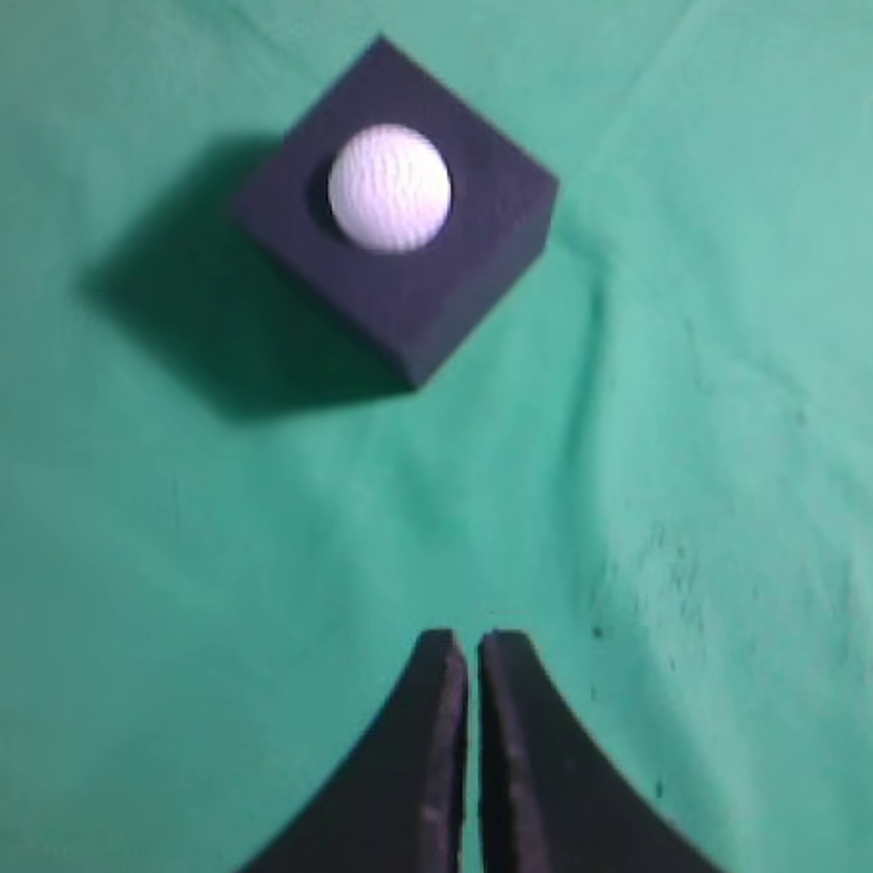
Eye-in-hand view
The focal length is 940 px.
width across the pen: not in the image
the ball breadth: 3.9 cm
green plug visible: no
